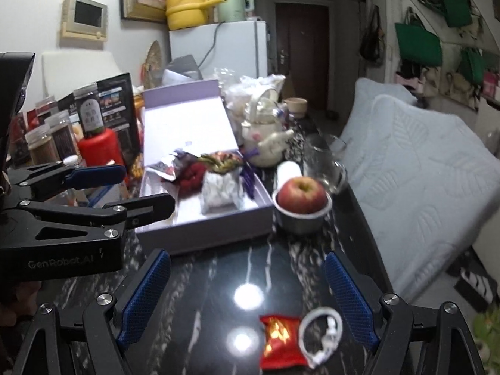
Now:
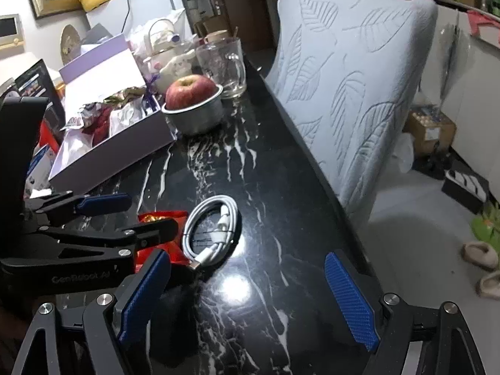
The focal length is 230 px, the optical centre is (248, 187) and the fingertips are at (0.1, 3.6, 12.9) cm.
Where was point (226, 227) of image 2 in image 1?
[335, 338]
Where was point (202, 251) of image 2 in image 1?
[317, 354]
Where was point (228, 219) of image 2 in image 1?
[336, 331]
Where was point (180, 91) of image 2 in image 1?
[300, 196]
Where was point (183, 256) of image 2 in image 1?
[302, 356]
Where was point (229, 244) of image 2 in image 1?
[335, 350]
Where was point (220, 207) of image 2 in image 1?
[326, 318]
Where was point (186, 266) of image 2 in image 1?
[306, 365]
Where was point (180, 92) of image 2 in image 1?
[300, 198]
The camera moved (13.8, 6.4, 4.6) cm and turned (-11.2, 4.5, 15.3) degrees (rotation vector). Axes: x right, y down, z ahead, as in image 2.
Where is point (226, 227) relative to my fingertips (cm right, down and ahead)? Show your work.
Same point in image 1: (335, 338)
Lens distortion: too large to triangulate
Depth ≈ 20.0 cm
Right of the camera = (x - centre x) * depth / focal length = (226 - 248) * 20.0 / 230 = -1.9 cm
Down from the camera = (y - centre y) * depth / focal length = (227 - 187) * 20.0 / 230 = 3.5 cm
Offset = (right, down, depth) - fingertips = (-1.9, 3.5, 20.0) - (0.1, 3.6, 12.9) = (-2.0, -0.1, 7.1) cm
Is that point where the fingertips would close? no
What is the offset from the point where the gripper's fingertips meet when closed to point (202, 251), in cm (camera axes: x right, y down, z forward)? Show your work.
Same point in image 1: (317, 354)
Lens distortion: too large to triangulate
Depth ≈ 18.4 cm
Right of the camera ≈ -3.8 cm
Down from the camera ≈ 5.3 cm
Offset = (right, down, depth) - fingertips = (-3.8, 5.3, 18.4) - (0.1, 3.6, 12.9) = (-3.9, 1.7, 5.5) cm
Is that point where the fingertips would close? no
